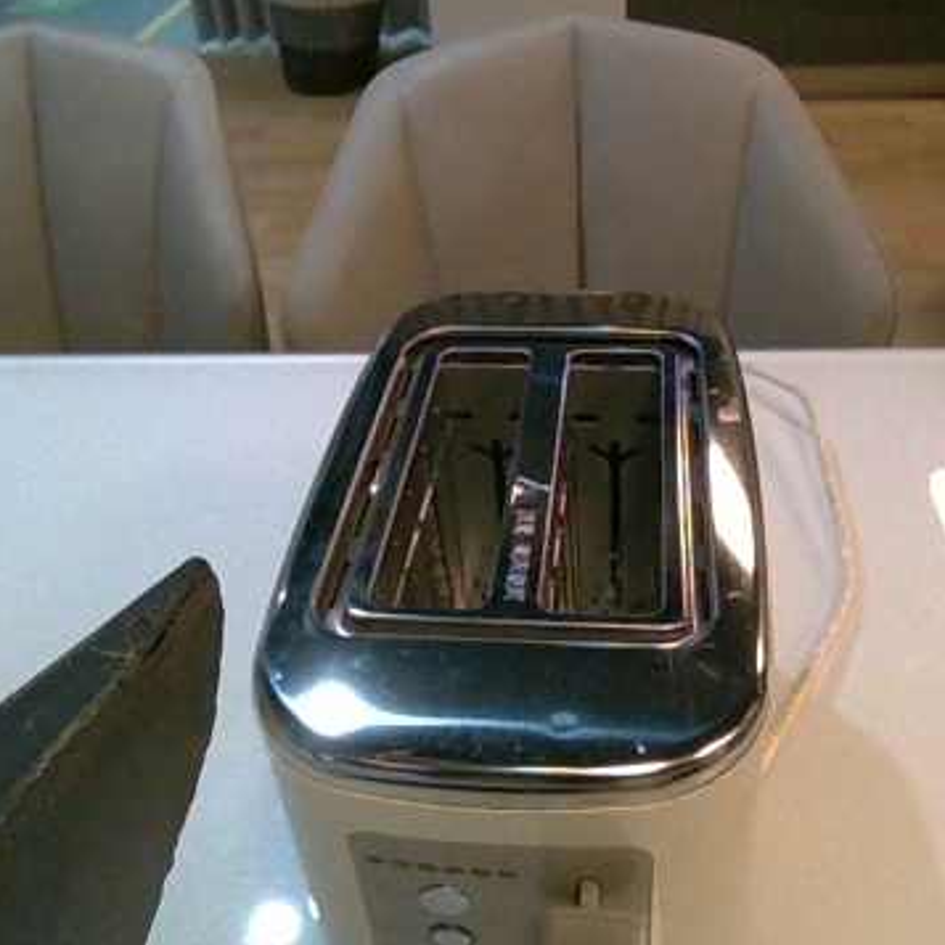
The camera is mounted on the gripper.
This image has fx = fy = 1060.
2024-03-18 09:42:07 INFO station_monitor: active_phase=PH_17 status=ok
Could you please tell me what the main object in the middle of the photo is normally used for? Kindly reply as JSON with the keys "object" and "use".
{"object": "toaster", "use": "toasting slices of bread"}

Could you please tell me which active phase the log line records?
The log line records the active phase as PH_17.

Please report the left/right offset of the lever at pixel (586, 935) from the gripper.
Best guess: 0.3 cm left.

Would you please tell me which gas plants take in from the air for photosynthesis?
Plants take in carbon dioxide for photosynthesis.

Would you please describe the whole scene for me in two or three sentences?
A two-slot toaster with a shiny metal top and a pale body stands on a white table, with its cord running along the right side. Two padded, light-coloured chairs are behind the table on a wood-look floor. A dark, pointed gripper finger reaches in from the left.

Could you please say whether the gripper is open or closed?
Can't tell; only one finger is visible.

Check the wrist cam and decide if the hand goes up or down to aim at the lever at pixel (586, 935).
That's a move down.

